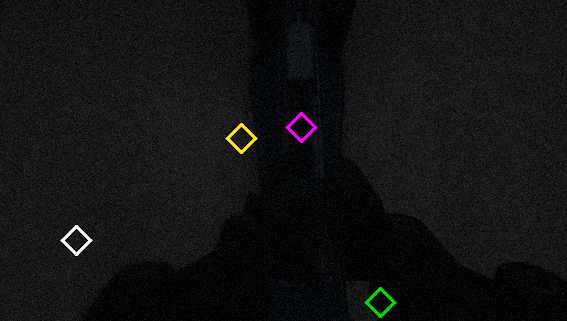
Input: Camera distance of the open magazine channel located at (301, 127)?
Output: It's about 0.123 metres away.
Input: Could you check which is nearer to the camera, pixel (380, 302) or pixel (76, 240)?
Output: Pixel (380, 302) is closer to the camera.
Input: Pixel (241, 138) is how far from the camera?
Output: I'd say 0.168 metres.
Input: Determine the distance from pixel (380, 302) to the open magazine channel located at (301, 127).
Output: They're about 0.074 metres apart.
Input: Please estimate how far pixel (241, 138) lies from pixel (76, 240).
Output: Estimated: 0.104 metres.
